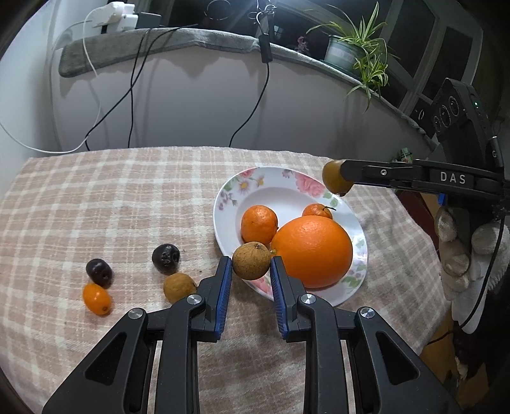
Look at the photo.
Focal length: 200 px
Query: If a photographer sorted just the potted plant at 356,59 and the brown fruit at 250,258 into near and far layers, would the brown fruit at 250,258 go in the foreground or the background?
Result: the foreground
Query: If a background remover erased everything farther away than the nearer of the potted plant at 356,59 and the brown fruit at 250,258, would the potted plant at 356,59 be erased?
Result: yes
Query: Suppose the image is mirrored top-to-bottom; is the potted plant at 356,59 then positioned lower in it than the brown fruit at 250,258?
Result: yes
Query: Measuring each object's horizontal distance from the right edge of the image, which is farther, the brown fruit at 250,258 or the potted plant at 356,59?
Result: the brown fruit
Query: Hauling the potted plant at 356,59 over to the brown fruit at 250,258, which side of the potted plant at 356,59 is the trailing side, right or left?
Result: right
